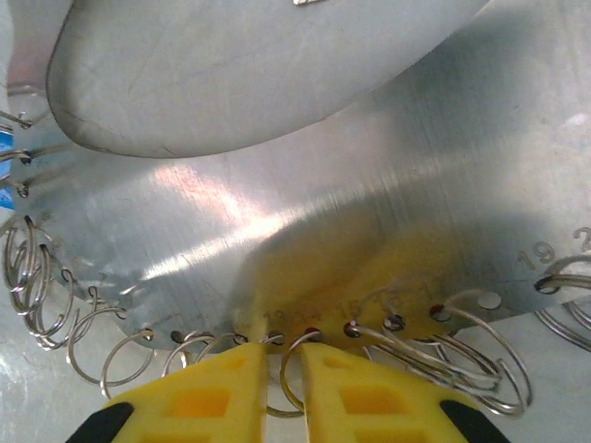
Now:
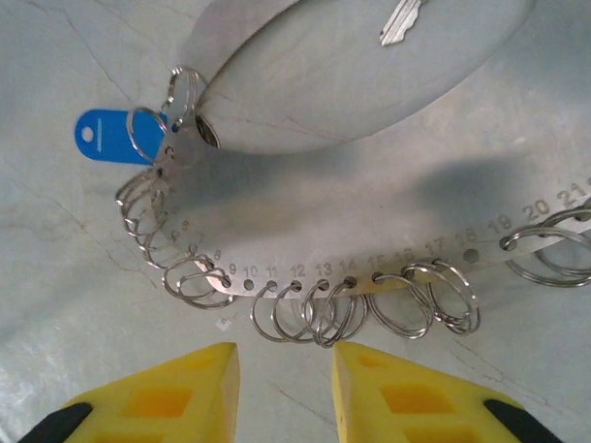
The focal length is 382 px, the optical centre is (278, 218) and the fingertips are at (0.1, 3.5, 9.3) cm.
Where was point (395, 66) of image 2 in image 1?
[318, 39]
